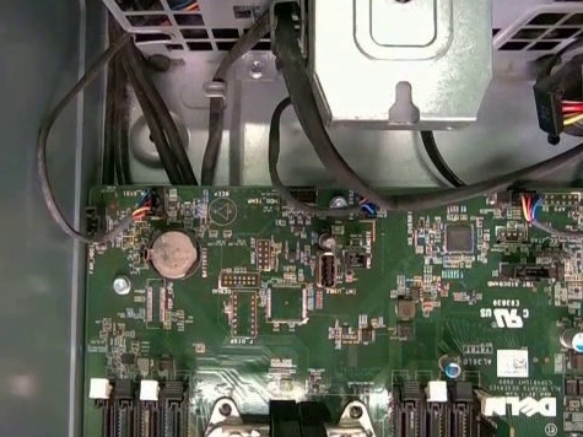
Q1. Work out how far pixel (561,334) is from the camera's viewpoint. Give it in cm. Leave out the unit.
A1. 21.2

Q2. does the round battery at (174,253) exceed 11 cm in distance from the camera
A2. yes

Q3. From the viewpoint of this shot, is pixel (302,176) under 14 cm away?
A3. no

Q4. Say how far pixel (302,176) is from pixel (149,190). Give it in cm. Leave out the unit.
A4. 7.1

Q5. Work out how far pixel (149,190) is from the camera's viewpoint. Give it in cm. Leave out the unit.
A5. 19.4

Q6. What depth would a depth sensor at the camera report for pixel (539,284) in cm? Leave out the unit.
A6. 21.3

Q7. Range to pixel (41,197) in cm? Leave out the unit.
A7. 17.5

